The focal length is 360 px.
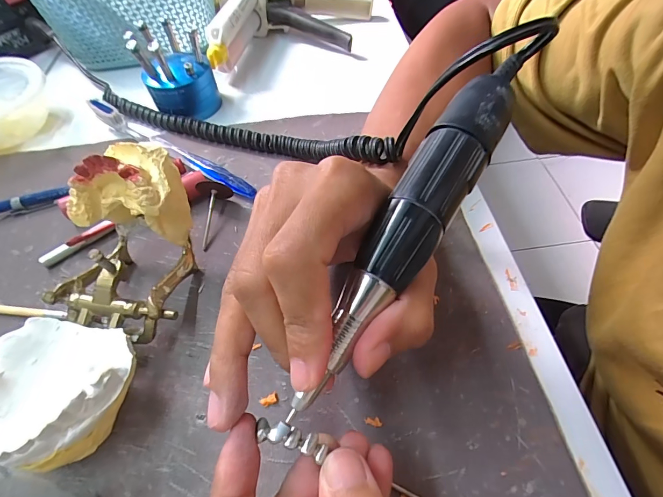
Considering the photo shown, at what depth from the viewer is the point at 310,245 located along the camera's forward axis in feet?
0.37

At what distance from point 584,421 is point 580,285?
3.923 feet

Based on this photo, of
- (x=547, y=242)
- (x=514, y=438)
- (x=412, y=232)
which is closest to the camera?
(x=412, y=232)

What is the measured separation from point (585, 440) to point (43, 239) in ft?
1.15

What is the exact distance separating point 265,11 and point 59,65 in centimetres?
23.4

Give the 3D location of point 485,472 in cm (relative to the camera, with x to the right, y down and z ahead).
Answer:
(7.0, 10.1, 16.3)

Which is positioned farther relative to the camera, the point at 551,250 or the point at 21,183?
the point at 551,250

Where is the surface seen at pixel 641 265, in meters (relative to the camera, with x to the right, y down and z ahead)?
(0.220, 0.012, 0.253)

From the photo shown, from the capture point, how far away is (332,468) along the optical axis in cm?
11.9

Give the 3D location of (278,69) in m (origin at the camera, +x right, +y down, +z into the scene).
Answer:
(-0.065, -0.223, 0.454)

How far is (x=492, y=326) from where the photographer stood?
0.662ft

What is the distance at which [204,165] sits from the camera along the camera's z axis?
28.3 centimetres

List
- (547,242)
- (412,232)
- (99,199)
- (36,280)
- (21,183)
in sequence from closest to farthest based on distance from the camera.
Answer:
(412,232), (99,199), (36,280), (21,183), (547,242)

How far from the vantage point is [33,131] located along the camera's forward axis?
336 mm

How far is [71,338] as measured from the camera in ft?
0.59

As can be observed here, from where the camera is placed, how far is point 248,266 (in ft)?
0.42

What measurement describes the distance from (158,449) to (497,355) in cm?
17.8

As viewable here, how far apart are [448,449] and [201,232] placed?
0.20 meters

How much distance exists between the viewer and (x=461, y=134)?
0.478 feet

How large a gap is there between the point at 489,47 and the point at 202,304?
20.0 centimetres

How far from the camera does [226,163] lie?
0.30 metres

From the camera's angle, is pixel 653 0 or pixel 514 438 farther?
pixel 653 0

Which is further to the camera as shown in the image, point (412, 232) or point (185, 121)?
point (185, 121)
